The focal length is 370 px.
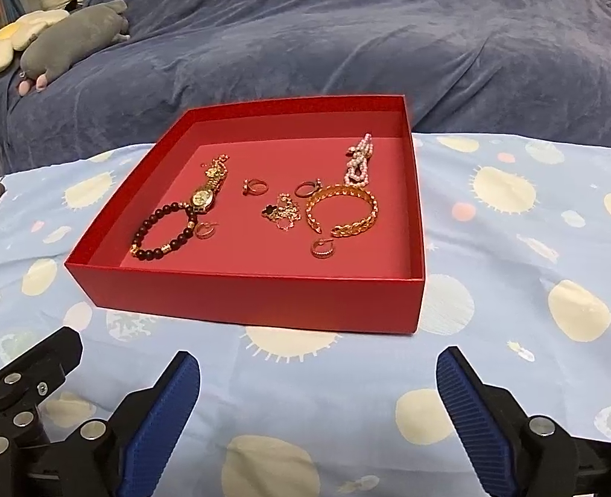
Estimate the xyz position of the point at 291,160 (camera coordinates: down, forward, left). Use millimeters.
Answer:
(-87, 362, 14)

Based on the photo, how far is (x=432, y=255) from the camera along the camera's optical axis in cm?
25.7

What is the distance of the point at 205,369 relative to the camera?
0.21 metres

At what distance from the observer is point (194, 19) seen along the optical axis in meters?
1.01

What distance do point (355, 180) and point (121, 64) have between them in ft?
2.79

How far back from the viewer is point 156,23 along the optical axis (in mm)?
1063

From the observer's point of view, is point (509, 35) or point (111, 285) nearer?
point (111, 285)

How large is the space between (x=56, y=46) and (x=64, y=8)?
0.66 metres

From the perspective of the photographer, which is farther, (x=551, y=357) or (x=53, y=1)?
(x=53, y=1)

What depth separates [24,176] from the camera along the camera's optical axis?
1.514 ft

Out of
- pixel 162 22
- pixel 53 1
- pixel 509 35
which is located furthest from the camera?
pixel 53 1

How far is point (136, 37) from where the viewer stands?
3.458ft

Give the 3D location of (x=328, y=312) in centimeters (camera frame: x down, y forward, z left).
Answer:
(3.6, 20.5, -1.3)

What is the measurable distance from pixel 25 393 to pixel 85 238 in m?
0.18

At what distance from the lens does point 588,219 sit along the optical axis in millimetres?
260

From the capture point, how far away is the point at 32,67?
2.785 feet

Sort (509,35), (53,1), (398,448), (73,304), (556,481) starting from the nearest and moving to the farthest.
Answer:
1. (556,481)
2. (398,448)
3. (73,304)
4. (509,35)
5. (53,1)

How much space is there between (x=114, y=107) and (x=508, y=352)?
0.98 metres

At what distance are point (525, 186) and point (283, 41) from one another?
653 mm

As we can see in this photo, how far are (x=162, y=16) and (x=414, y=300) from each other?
135.0 cm

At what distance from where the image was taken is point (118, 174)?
0.39 meters

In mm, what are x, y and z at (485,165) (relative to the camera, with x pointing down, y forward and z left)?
(-82, 327, -176)

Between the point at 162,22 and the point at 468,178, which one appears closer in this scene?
the point at 468,178
